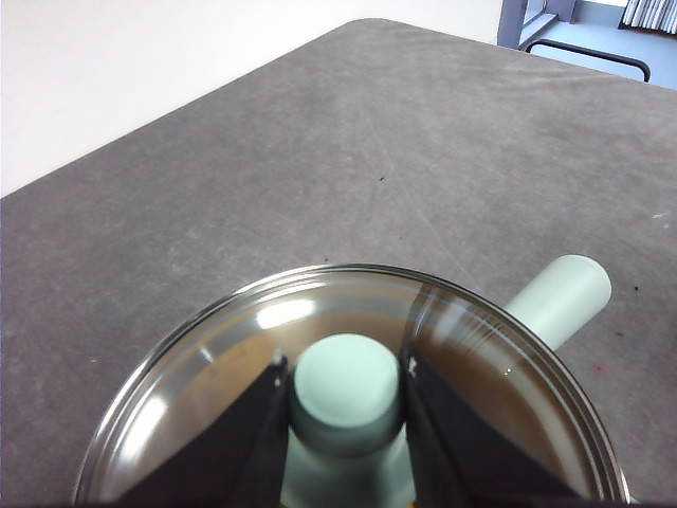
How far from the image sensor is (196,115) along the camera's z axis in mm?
593

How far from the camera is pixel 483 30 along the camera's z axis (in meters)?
1.220

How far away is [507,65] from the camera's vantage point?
67.4 centimetres

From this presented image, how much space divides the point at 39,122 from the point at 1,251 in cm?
13.9

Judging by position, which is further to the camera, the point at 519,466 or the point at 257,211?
the point at 257,211

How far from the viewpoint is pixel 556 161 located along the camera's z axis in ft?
1.661

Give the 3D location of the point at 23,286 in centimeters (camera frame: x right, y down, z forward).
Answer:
(-26.5, 2.6, 39.7)

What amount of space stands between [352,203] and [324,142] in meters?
0.115

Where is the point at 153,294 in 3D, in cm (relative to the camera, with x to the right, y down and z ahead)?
(-15.5, 3.2, 38.7)

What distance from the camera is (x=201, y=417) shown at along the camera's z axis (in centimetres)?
17.2

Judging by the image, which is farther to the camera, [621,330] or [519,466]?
[621,330]

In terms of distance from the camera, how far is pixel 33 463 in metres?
0.293

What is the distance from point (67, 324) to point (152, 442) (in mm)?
254

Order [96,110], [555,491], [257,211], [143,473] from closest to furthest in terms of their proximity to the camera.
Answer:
[555,491] → [143,473] → [257,211] → [96,110]

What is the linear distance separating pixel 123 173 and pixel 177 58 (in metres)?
0.166

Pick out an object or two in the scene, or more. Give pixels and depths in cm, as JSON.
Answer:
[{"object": "shiny lid", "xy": [212, 369], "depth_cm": 17.8}]

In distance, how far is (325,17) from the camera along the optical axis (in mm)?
749

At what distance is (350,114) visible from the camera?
58.7 centimetres
